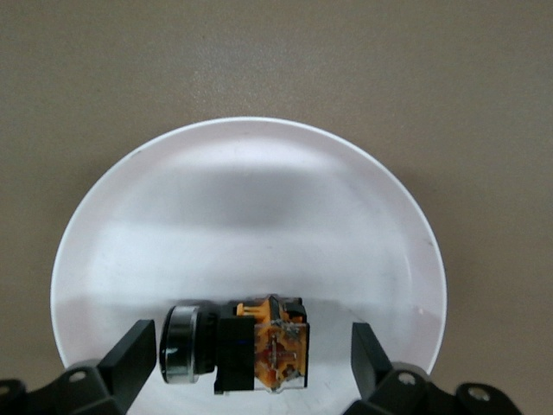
The remaining forward travel before the fingers are even with the white plate @ (x=251, y=199) is 0.6 cm.
To line up on the white plate @ (x=251, y=199), the camera view shows the gripper should go up.
In the tool frame, the up-or-down offset from the tool line to the orange switch @ (x=259, y=346) is 0.1 cm down.
To line the gripper up with the orange switch @ (x=259, y=346), it needs to move 0.2 cm right.
